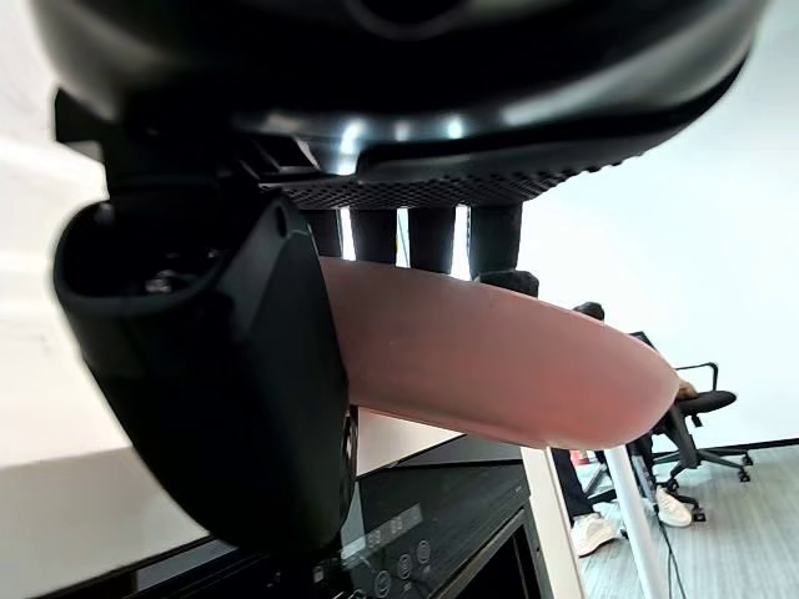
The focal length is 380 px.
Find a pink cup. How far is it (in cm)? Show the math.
Location: (498, 363)
Endpoints: (475, 434), (508, 291)
Apparent span = √((508 − 475)² + (434 − 291)²) = 147 px
Physical span ≈ 3.4 cm
Distance from the camera = focal length × physical span / apparent span = 380 × 3.4 / 147 = 8.8 cm
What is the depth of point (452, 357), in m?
0.083
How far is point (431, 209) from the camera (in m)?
0.103
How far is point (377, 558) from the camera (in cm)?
24.9
